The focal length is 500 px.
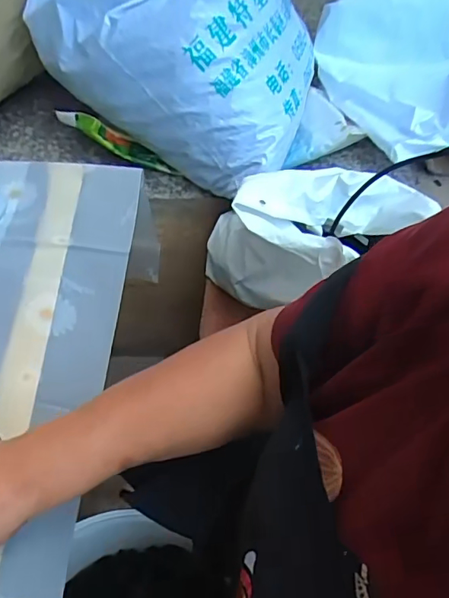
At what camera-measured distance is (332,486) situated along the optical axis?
255 mm

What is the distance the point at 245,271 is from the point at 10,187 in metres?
0.28

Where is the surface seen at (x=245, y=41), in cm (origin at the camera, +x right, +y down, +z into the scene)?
(2.9, -32.0, 65.3)

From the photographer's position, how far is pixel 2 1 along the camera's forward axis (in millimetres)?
716

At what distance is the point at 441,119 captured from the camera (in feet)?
2.33

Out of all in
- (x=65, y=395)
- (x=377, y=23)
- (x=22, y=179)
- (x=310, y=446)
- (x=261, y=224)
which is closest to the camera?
(x=310, y=446)

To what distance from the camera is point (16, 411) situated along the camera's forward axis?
0.45 meters

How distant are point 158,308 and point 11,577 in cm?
57.6

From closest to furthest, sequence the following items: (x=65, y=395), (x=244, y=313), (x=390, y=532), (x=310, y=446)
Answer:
1. (x=390, y=532)
2. (x=310, y=446)
3. (x=65, y=395)
4. (x=244, y=313)

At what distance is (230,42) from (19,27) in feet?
1.02

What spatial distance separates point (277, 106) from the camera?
67.4 centimetres

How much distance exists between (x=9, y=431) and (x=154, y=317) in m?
0.50

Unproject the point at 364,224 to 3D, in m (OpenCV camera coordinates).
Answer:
(0.184, -0.097, 0.646)

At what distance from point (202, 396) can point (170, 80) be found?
445 millimetres

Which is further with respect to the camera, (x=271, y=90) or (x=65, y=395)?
(x=271, y=90)

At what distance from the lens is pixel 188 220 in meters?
0.78

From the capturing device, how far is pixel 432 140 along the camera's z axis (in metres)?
0.71

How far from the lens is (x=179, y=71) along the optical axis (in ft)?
2.15

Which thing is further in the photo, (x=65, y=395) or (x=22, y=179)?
(x=22, y=179)

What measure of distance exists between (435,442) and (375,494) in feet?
0.14

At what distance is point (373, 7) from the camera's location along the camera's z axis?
80.9 centimetres

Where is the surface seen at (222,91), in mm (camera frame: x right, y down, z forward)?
(0, -260, 657)

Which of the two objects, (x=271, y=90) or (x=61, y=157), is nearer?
(x=271, y=90)
